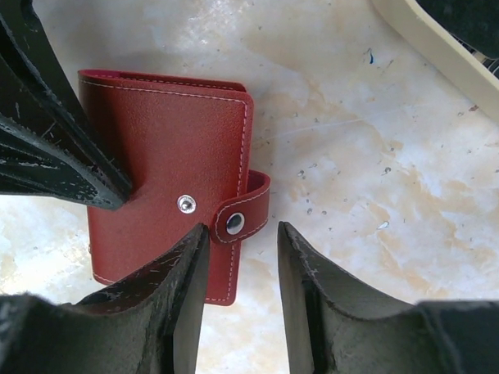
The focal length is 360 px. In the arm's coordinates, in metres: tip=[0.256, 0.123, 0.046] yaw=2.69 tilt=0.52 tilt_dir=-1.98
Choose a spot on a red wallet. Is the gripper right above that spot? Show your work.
Red wallet: at (171, 122)
Going straight down, the gripper lands at: (243, 227)
Offset right in the image ≈ -0.029 m
Offset up in the image ≈ 0.044 m
Image right, in the arm's axes = (cos(yaw), sin(yaw)) = (cos(2.69), sin(2.69)) = (-0.900, 0.436)
Image up, in the arm's axes = (-sin(yaw), cos(yaw)) = (-0.436, -0.900)
Move = offset right · image right + offset up · image up = -0.029 · (-0.900, 0.436) + 0.044 · (-0.436, -0.900) = (0.007, -0.052) m
Goal = tip + move = (0.256, 0.123) + (0.007, -0.052) = (0.263, 0.071) m
Length of the move = √(0.007² + (-0.052)²) = 0.052 m
Lined up (within 0.02 m)? 0.052 ≥ 0.02, so no
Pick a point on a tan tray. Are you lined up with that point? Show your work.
Tan tray: at (401, 10)
Going straight down, the gripper lands at: (243, 227)
Offset right in the image ≈ 0.052 m
Offset up in the image ≈ 0.084 m
Image right, in the arm's axes = (cos(yaw), sin(yaw)) = (cos(2.69), sin(2.69)) = (-0.900, 0.436)
Image up, in the arm's axes = (-sin(yaw), cos(yaw)) = (-0.436, -0.900)
Move = offset right · image right + offset up · image up = 0.052 · (-0.900, 0.436) + 0.084 · (-0.436, -0.900) = (-0.083, -0.053) m
Goal = tip + move = (0.256, 0.123) + (-0.083, -0.053) = (0.173, 0.070) m
Length of the move = √((-0.083)² + (-0.053)²) = 0.098 m
Lined up (within 0.02 m)? 0.098 ≥ 0.02, so no
